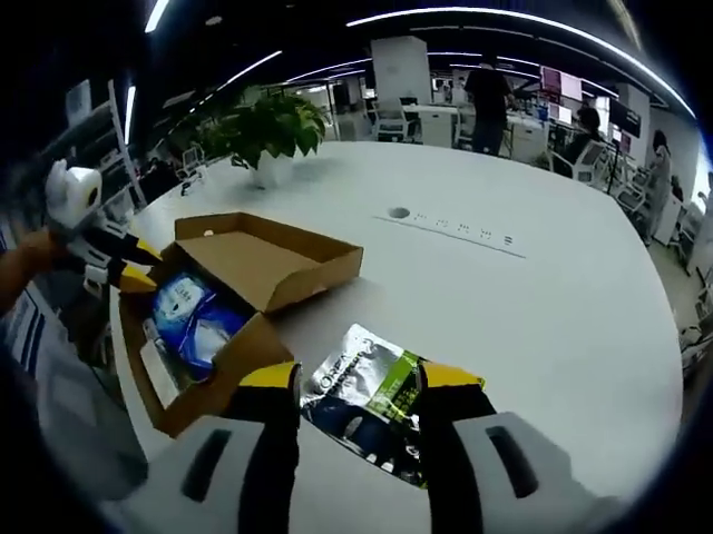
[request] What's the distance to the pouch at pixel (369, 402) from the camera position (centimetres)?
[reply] around 19.5 cm
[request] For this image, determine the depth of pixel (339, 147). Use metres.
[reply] around 0.976 m
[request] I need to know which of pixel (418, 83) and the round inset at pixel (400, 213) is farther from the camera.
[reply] pixel (418, 83)
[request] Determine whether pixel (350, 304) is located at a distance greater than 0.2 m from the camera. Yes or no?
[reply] yes
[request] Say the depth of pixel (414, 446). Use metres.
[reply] around 0.154 m
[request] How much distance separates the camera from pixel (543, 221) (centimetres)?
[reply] around 37.6 cm
